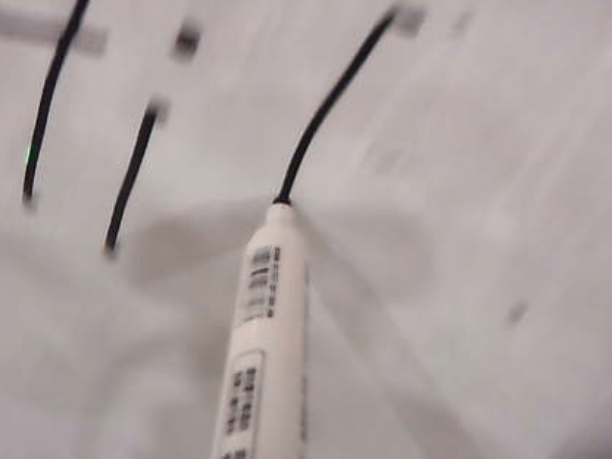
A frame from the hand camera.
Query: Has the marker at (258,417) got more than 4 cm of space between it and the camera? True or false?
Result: True.
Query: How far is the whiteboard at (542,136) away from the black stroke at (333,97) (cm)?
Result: Approximately 4.7 cm.
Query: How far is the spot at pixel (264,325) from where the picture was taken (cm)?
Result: Approximately 12.2 cm.
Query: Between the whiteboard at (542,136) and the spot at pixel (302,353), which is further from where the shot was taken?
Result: The whiteboard at (542,136).
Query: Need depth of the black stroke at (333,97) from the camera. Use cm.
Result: Approximately 15.7 cm.
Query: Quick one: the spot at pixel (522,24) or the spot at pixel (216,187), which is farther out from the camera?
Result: The spot at pixel (216,187).
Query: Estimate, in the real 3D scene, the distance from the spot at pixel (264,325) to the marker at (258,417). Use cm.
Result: Approximately 2.2 cm.
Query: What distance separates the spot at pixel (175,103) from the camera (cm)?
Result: Approximately 16.7 cm.
